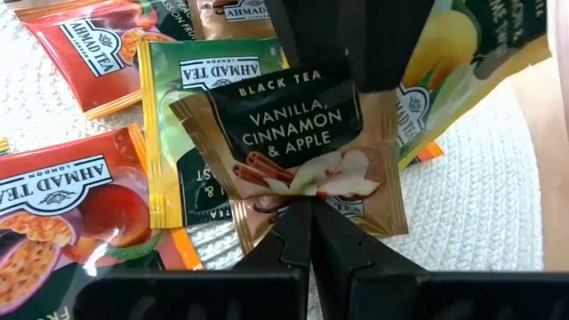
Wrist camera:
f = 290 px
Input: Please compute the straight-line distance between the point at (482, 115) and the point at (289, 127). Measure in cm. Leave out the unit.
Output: 10
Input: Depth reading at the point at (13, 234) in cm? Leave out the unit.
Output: 9
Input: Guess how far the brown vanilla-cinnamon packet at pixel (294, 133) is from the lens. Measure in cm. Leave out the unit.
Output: 9
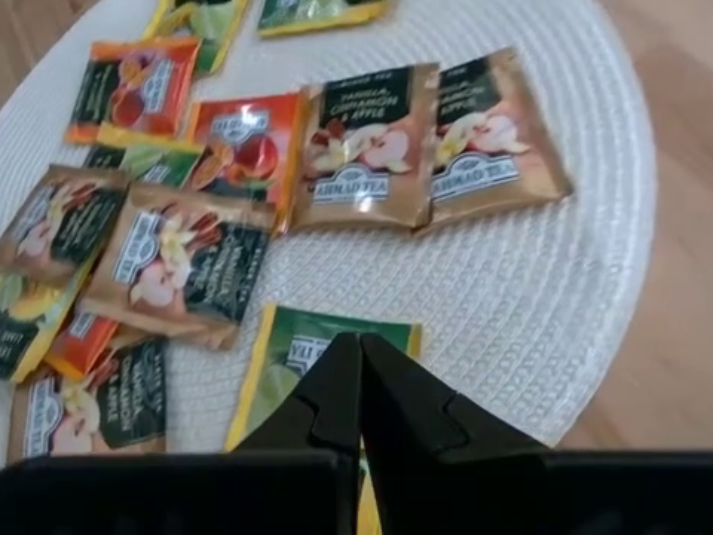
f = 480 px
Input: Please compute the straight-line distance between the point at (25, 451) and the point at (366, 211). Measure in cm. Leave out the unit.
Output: 17
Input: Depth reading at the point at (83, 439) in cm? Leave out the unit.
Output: 18
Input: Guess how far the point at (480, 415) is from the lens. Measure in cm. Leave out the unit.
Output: 7
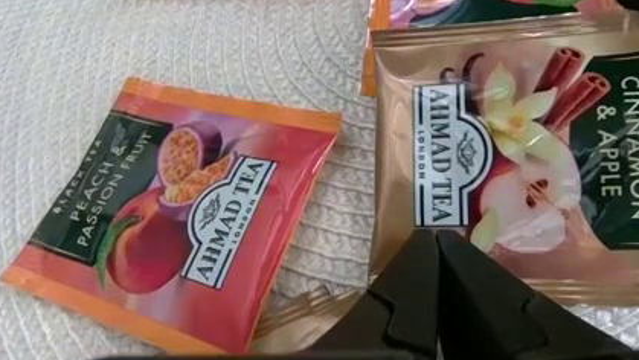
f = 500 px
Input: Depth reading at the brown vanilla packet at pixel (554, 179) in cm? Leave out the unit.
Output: 9
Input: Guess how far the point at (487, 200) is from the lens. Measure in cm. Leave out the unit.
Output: 10
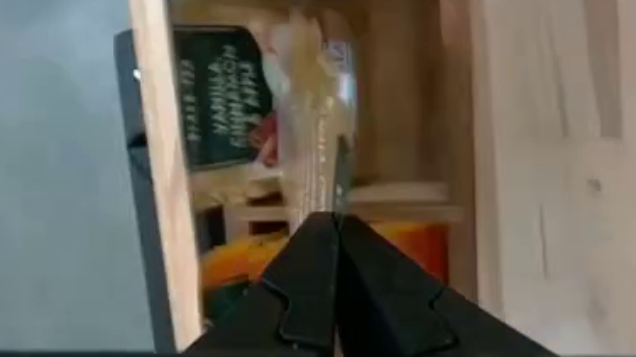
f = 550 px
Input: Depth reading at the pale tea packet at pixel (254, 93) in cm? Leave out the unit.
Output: 17
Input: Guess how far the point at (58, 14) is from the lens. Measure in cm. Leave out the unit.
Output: 112
